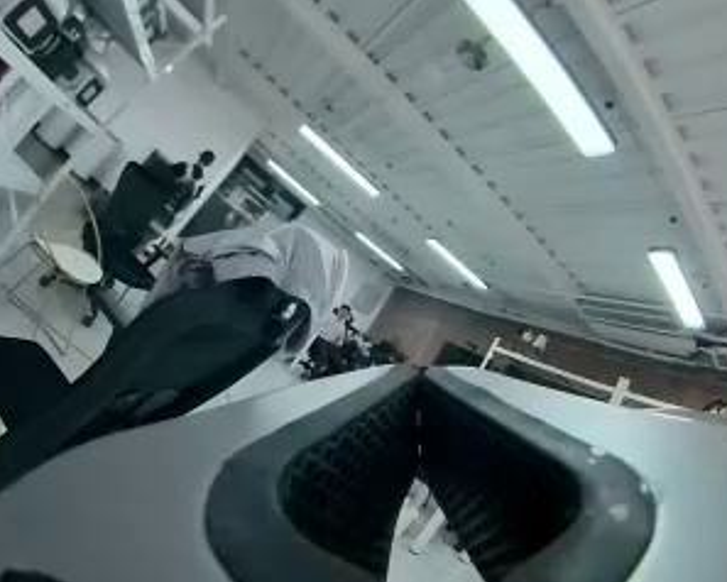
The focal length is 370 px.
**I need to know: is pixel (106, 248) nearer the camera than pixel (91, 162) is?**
yes

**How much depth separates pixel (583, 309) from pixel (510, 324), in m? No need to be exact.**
0.9 m

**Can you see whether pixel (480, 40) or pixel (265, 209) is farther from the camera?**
pixel (265, 209)

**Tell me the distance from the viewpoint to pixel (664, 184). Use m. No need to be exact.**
2.0 m

